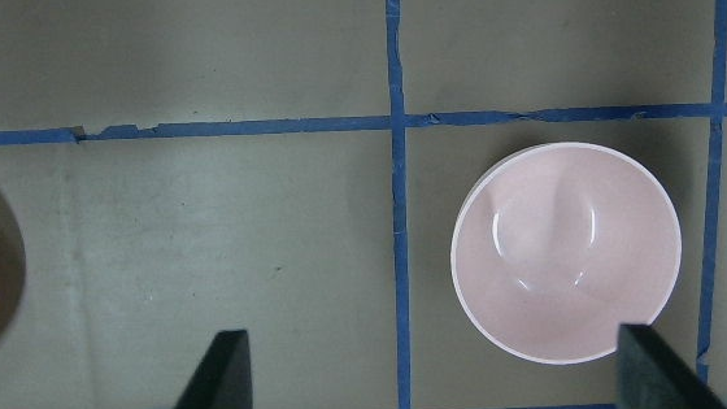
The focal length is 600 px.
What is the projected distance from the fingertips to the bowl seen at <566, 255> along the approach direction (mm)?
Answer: 291 millimeters
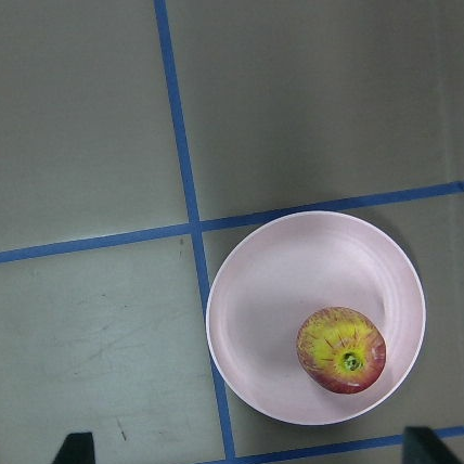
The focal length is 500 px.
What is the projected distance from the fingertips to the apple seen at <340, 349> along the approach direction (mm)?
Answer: 249 millimeters
